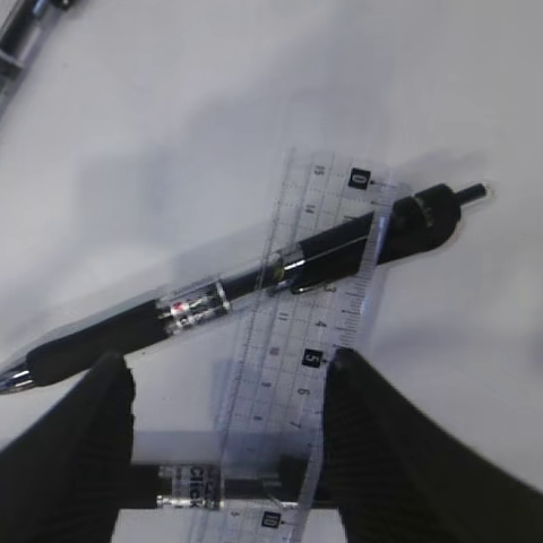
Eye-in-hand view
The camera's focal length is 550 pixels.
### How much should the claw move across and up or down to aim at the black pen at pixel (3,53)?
Shift it 5.3 cm to the left and 6.0 cm up.

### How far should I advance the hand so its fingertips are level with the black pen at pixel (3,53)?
That'd be 4.6 cm.

